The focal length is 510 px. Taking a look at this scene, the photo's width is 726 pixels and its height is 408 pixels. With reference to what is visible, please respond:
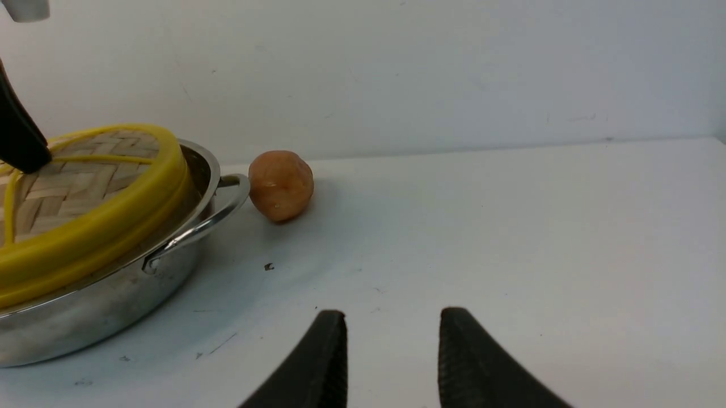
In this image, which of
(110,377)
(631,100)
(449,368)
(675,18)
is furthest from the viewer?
(631,100)

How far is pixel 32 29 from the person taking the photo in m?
0.545

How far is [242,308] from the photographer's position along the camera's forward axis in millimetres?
402

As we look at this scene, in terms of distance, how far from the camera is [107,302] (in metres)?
0.361

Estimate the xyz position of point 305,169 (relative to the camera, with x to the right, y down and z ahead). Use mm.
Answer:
(-66, -42, 495)

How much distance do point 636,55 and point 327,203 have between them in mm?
339

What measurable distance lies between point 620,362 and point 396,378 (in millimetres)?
138

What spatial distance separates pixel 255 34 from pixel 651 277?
428mm

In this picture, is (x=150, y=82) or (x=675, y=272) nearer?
(x=675, y=272)

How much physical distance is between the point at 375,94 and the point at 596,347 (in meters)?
0.344

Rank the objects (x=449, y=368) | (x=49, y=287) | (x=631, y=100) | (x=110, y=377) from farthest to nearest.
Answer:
(x=631, y=100) → (x=110, y=377) → (x=49, y=287) → (x=449, y=368)

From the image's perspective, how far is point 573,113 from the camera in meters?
0.550

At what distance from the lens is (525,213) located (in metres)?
0.462

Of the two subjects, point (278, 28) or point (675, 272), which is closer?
point (675, 272)

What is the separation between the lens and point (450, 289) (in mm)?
391

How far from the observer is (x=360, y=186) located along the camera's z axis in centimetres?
54.1

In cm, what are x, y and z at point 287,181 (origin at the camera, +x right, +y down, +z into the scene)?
(-7.9, -2.9, 46.8)

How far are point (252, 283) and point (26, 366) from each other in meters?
0.170

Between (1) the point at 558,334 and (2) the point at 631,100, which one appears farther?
(2) the point at 631,100

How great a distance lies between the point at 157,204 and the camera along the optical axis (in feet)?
1.235

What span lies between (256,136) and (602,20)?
1.261 ft

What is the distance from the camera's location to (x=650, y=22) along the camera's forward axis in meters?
0.490

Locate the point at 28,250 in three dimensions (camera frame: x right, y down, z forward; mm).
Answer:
(-209, 22, 313)
